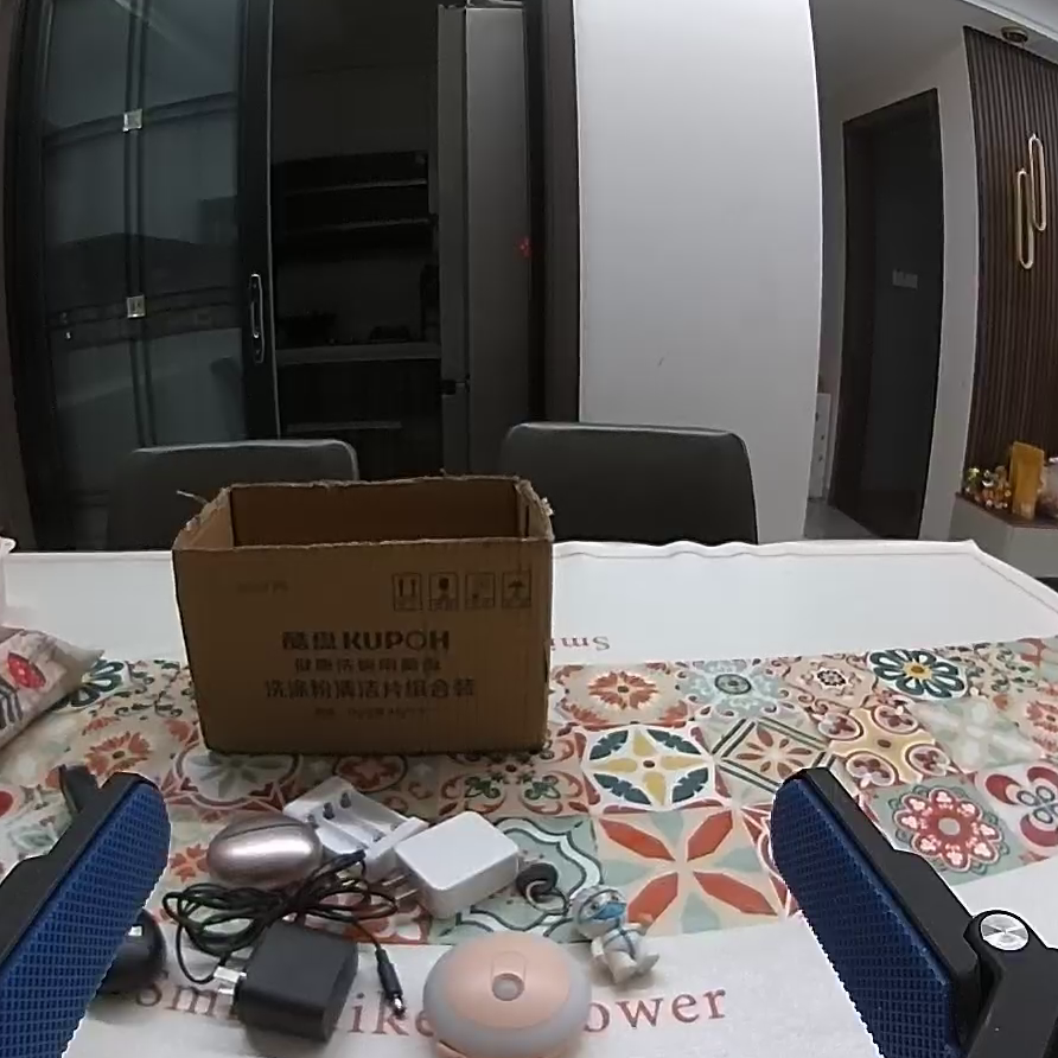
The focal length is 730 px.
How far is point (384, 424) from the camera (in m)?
3.58
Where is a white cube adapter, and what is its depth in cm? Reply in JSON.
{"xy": [457, 859], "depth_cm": 35.0}
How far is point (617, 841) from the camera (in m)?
0.39
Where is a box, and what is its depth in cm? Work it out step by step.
Pixel: (362, 617)
Endpoints: (181, 622), (551, 614)
Span in the image = √((551 − 181)² + (622 − 614)²) = 370 px
Real span ≈ 22.7 cm
Distance = focal length × real span ÷ span in the image = 730 × 22.7 ÷ 370 = 44.8 cm
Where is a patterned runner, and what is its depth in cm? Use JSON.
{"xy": [871, 758], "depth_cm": 44.1}
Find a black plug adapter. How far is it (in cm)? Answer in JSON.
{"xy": [295, 983], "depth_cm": 26.7}
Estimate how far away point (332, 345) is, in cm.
347.8
